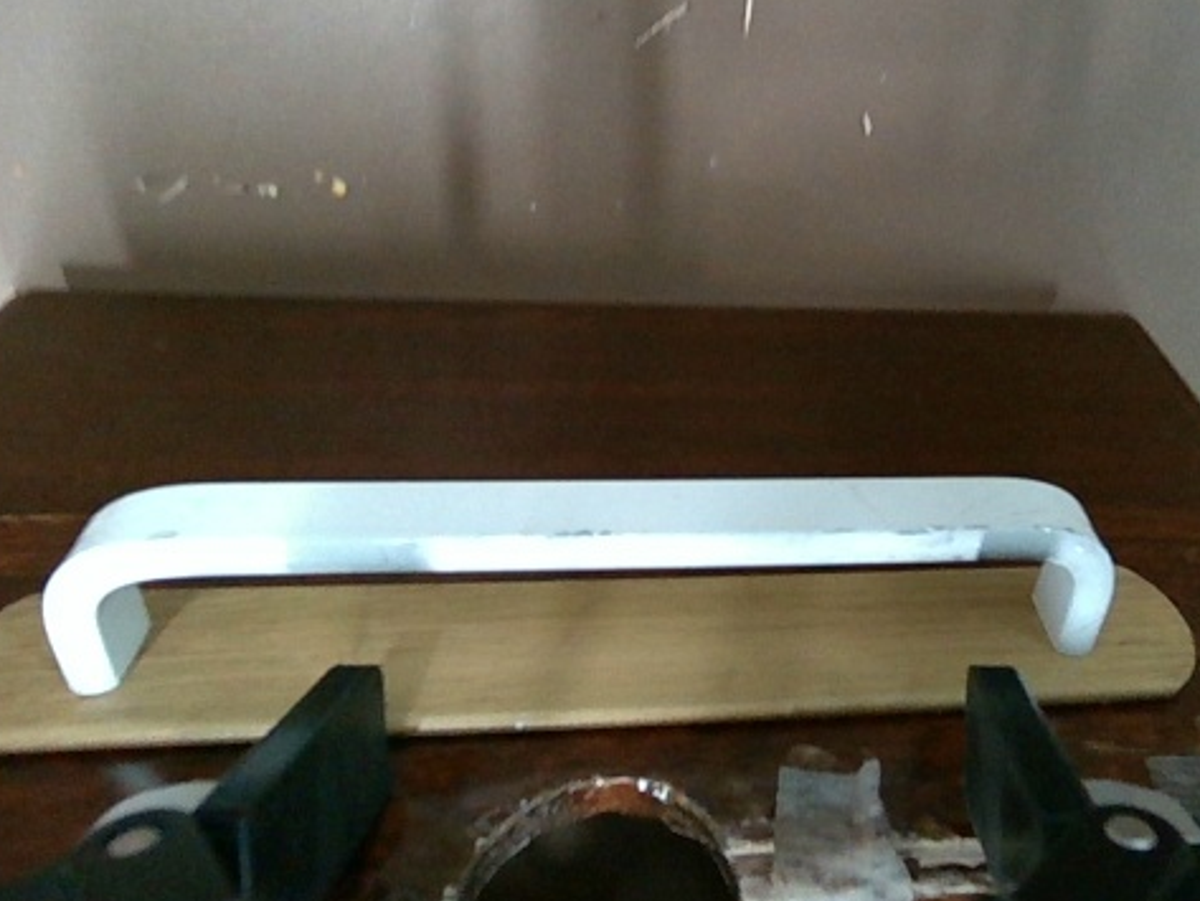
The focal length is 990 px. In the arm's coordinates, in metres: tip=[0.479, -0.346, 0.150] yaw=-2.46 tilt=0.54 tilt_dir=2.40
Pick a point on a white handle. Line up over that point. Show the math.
White handle: pixel (569, 529)
Going straight down, the gripper lands at: (678, 667)
Gap right in the picture ≈ -0.015 m
Gap up in the picture ≈ 0.033 m
Picture right, in the arm's axes = (cos(yaw), sin(yaw)) = (cos(-2.46), sin(-2.46)) = (-0.777, -0.630)
Picture up, in the arm's axes = (-sin(yaw), cos(yaw)) = (0.630, -0.777)
Move = gap right · picture right + gap up · picture up = -0.015 · (-0.777, -0.630) + 0.033 · (0.630, -0.777) = (0.032, -0.016) m
New position = tip + move = (0.479, -0.346) + (0.032, -0.016) = (0.511, -0.362) m
Distance to move = √(0.032² + (-0.016)²) = 0.036 m
Lined up already (within 0.02 m)? 0.036 ≥ 0.02, so no
